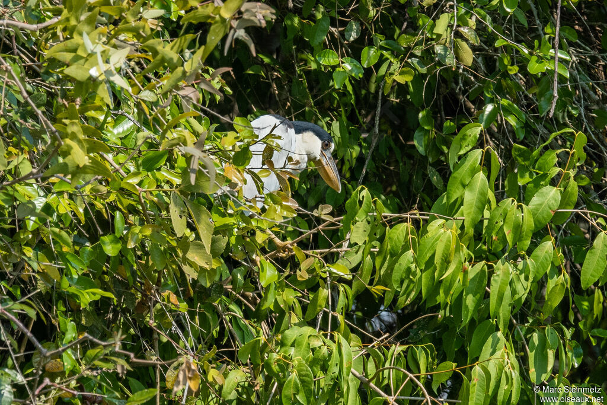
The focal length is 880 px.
Q: The length of the green leaf at (500, 293) is what?
A: I make the green leaf at (500, 293) about 0.12m.
Q: Would you mind estimating how wide the green leaf at (500, 293) is?
A: Approximately 0.04m.
Q: What's the range from the camera to the green leaf at (500, 293)?
A: About 1.60m from the camera.
